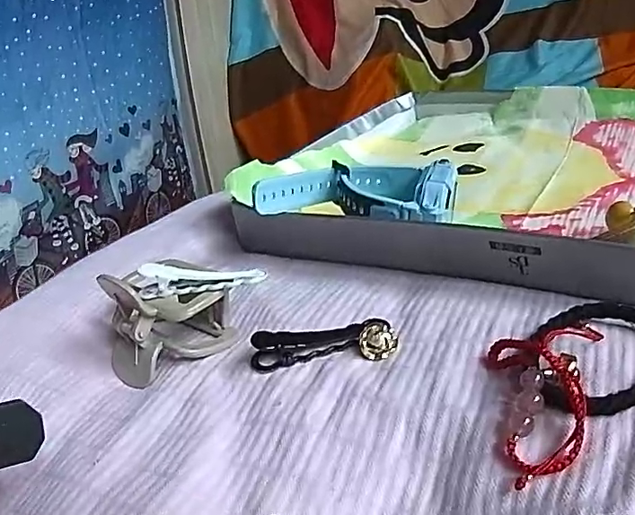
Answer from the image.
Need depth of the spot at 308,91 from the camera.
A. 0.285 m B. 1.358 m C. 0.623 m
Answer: B.
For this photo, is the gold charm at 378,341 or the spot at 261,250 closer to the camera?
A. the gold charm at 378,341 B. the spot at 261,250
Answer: A.
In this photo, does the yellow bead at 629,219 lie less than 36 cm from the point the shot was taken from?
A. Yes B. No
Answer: A.
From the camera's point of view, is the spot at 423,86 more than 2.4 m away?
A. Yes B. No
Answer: B.
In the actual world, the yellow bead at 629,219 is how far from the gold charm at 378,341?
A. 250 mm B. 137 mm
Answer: B.
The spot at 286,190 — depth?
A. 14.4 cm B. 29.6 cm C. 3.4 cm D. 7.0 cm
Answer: B.
